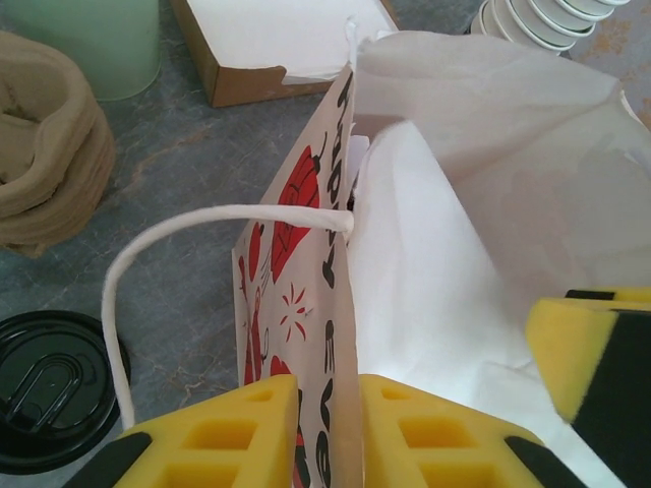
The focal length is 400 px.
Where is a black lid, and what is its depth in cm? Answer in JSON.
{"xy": [59, 409], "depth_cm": 24.1}
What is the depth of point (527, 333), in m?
0.14
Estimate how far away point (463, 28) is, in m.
0.55
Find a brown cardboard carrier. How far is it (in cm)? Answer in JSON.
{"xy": [229, 86], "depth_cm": 35.1}
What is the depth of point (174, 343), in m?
0.31
